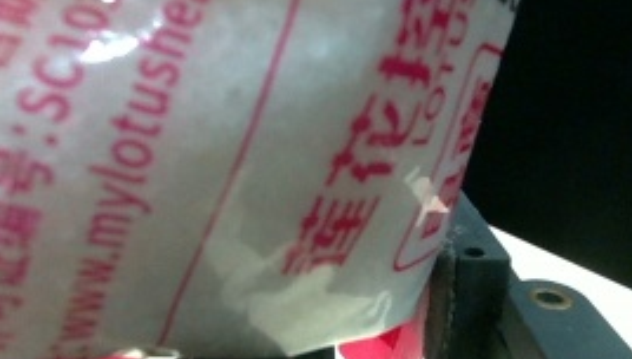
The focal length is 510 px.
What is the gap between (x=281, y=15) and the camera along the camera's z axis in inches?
1.97

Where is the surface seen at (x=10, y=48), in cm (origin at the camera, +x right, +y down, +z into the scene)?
(-2.8, -1.2, 4.8)

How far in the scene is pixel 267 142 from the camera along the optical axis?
54 millimetres

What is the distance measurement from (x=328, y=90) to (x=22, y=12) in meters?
0.03

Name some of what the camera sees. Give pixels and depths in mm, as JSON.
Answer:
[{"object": "bag", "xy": [182, 112], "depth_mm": 51}]

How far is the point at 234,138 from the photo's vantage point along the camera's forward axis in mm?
53

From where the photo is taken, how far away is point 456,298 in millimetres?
80

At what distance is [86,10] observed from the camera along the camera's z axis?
0.160ft

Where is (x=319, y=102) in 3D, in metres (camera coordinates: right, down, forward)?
(0.000, -0.008, 0.054)

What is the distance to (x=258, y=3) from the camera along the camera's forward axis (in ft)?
0.16

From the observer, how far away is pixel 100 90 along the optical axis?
0.05 meters

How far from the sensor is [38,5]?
0.158ft
